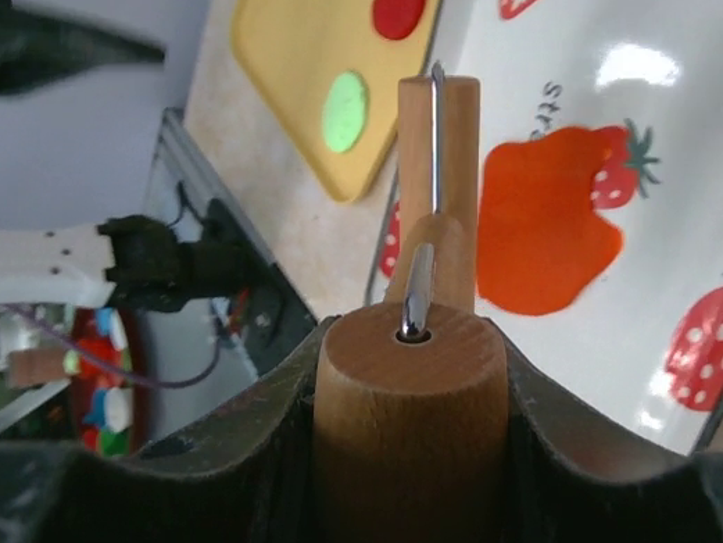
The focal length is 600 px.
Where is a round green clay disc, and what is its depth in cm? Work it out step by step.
Position in the image: (344, 107)
Opposite edges: (344, 72), (344, 152)
Size in the image = 152 - 72 = 80 px
Actual size ~ 6.8 cm
Depth = focal length * actual size / size in the image = 600 * 6.8 / 80 = 51.0 cm
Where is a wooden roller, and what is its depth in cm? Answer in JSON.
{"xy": [410, 385], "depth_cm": 8.3}
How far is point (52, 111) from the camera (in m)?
0.751
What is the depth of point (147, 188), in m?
0.888
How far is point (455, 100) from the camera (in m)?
0.209
